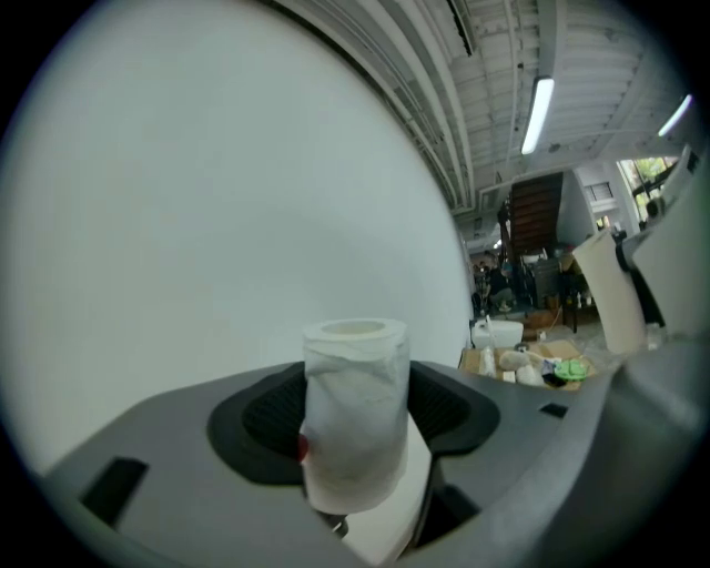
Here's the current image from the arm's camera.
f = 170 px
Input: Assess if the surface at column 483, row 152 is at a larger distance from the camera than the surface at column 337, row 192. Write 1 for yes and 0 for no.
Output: 1
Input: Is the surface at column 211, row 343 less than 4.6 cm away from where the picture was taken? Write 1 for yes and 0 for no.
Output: 0
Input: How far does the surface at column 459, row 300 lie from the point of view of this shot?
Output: 116.8 cm
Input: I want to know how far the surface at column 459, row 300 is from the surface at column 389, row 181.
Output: 111.4 cm
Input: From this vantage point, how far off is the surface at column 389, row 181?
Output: 42.4 cm
